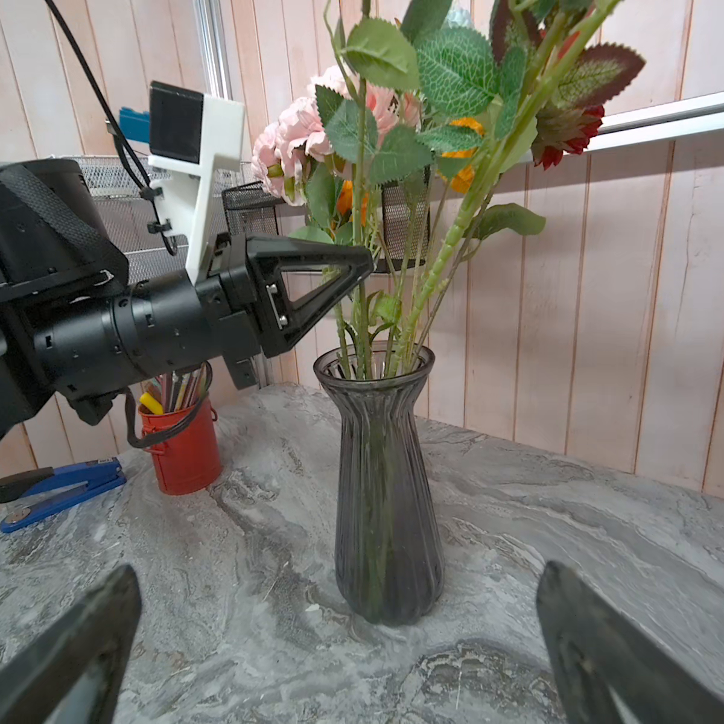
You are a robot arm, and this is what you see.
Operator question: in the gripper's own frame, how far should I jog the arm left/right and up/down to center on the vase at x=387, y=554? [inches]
right 1.4 inches, then down 7.9 inches
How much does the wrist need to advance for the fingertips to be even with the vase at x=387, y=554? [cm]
17.2 centimeters
